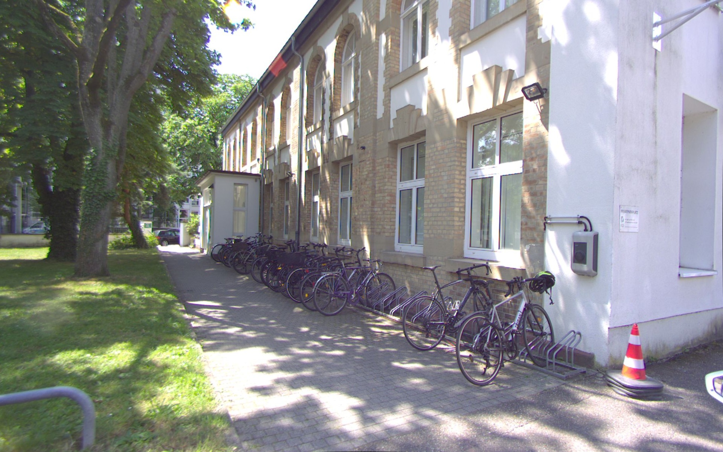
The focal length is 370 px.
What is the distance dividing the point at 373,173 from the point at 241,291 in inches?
158

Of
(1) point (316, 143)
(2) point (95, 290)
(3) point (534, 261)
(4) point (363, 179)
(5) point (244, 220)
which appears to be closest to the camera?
(3) point (534, 261)

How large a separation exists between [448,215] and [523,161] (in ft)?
5.25

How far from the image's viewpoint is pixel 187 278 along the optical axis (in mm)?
10460

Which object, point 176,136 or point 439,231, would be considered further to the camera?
point 176,136

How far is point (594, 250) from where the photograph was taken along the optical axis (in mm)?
4084

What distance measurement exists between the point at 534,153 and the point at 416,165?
3.44 metres

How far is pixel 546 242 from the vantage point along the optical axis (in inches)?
182

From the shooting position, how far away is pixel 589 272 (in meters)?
4.15

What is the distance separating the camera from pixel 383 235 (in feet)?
26.6

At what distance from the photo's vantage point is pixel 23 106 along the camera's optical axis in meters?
10.9

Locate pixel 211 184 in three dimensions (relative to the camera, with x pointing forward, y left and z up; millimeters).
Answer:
(16294, 6702, 1877)

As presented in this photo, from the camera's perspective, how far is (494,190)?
583 centimetres

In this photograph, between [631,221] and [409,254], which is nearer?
[631,221]

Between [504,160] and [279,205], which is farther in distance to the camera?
[279,205]

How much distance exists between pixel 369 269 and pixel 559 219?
349cm

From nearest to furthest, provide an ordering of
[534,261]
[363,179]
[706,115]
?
[534,261] < [706,115] < [363,179]

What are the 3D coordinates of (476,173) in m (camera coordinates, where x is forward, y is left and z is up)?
(6.17, -1.87, 0.88)

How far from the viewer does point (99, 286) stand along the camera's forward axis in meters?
7.33

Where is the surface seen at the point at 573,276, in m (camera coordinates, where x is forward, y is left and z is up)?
(4.34, -2.45, -0.53)

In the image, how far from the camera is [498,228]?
5834 millimetres

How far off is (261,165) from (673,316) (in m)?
15.2

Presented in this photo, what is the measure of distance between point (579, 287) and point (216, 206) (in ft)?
49.2
